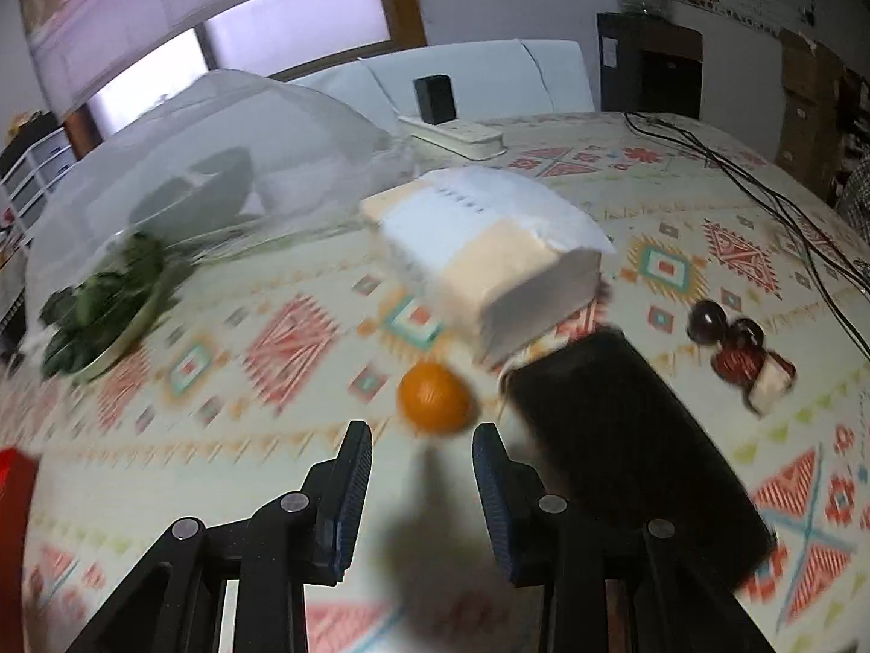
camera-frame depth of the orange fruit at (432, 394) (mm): 155
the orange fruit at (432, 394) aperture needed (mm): 35
